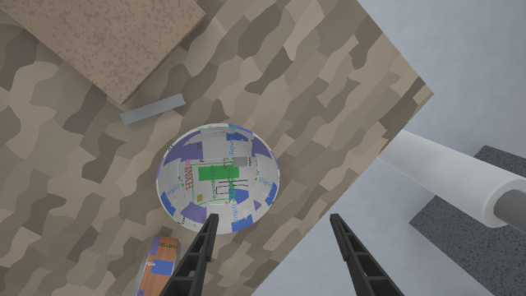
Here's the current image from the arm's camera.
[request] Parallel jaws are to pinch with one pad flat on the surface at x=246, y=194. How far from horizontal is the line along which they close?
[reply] 42 deg
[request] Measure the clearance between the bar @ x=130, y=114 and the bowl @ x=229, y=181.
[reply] 3.0 cm
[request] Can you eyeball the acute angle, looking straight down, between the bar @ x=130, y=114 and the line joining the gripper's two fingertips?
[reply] 18 deg
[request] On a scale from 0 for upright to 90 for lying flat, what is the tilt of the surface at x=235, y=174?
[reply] 90 deg
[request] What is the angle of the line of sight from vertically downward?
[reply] 23 deg
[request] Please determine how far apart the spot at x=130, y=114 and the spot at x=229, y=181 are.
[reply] 12.8 cm
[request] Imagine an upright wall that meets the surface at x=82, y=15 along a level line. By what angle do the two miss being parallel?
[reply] 90 deg
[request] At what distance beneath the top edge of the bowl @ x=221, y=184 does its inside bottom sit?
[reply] 4.2 cm
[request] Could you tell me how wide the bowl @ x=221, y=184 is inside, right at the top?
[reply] 11.9 cm
